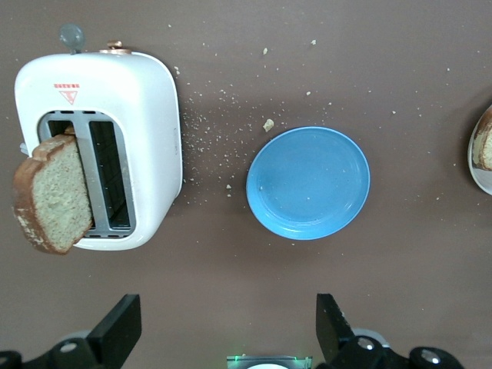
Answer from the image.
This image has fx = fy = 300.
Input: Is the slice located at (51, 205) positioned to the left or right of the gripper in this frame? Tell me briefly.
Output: It's left for the slice located at (51, 205).
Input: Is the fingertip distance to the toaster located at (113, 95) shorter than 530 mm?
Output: Yes.
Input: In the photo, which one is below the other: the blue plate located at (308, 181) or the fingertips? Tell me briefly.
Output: The fingertips appear below the blue plate located at (308, 181) in the photo.
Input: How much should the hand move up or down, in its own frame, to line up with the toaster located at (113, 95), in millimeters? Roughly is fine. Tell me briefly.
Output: Move 140 mm up.
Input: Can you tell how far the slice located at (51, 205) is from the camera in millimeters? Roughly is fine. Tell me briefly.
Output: It's roughly 279 mm from the lens.
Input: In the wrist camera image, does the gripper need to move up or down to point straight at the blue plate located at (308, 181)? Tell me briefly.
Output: Up, in its own frame.
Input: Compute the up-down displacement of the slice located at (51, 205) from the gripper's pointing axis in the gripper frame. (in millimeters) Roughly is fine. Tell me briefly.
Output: Looks like 35 mm up.
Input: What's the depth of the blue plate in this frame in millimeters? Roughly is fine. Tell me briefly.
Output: Depth: 494 mm.
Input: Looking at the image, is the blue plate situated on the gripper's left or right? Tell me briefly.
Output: I'd say right.
